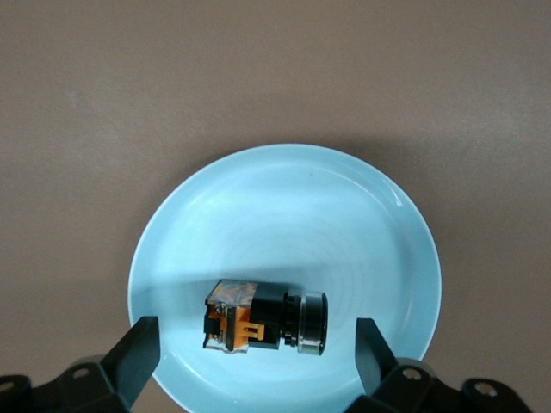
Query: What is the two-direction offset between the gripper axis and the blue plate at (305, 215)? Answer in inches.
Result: Move 1.1 in to the right and 2.2 in up.
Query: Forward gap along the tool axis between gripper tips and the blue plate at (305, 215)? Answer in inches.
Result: Still 1.9 in.
